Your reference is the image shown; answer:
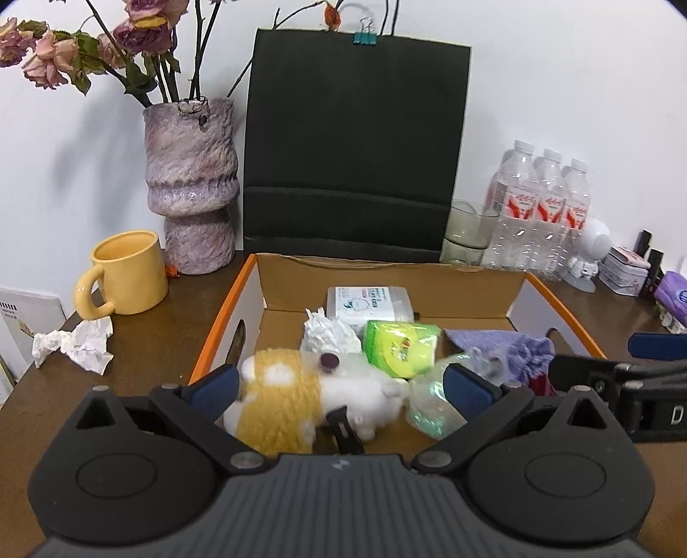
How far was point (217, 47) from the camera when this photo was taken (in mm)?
350

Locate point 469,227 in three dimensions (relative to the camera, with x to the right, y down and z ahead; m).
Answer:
(0.182, -0.087, 0.431)

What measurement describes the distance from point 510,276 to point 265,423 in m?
0.32

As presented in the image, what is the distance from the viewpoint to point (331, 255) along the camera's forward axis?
1.319 feet

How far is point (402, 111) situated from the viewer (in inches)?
12.51

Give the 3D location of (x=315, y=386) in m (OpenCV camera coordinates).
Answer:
(-0.018, 0.067, 0.211)

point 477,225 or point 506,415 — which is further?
point 477,225

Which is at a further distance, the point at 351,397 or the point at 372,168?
the point at 372,168

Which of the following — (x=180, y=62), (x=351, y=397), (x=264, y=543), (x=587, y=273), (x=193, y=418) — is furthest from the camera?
(x=587, y=273)

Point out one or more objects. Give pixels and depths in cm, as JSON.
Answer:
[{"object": "green packet", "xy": [402, 348], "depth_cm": 27.3}, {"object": "crumpled paper", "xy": [73, 348], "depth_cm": 24.7}, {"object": "purple pouch", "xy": [498, 344], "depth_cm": 25.2}, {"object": "black paper bag", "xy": [357, 150], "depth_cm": 34.3}, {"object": "crumpled tissue", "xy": [329, 335], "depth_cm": 24.5}, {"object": "shiny plastic bag", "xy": [434, 404], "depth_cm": 20.9}]

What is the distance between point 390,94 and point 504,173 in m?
0.23

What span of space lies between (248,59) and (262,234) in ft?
0.88

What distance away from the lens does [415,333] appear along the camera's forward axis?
276 mm

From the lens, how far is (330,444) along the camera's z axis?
21.0 centimetres

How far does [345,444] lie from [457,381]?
0.11 meters

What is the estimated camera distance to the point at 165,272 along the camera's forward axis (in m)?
0.37

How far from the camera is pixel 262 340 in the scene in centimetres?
31.8

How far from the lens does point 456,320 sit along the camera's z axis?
0.37m
